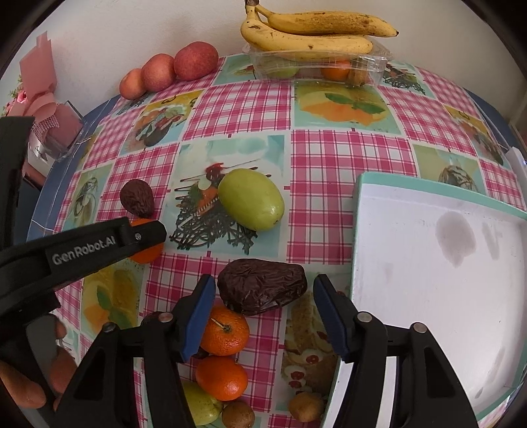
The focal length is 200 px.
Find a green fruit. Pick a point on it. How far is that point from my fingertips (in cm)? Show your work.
Where the fingertips would meet: pixel (264, 282), depth: about 12.9 cm
Green fruit: pixel (251, 203), depth: about 12.7 cm
Forward = object depth - fingertip depth = 12.7 - 12.9 = -0.2 cm
Right of the fingertips: about -0.8 cm
Down from the fingertips: about -5.1 cm
Straight-line distance = sqrt(forward^2 + right^2 + down^2) = sqrt((-0.2)^2 + (-0.8)^2 + (-5.1)^2) = 5.2 cm
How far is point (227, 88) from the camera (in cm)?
22.8
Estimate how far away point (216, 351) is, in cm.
10.5
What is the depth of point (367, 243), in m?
0.131
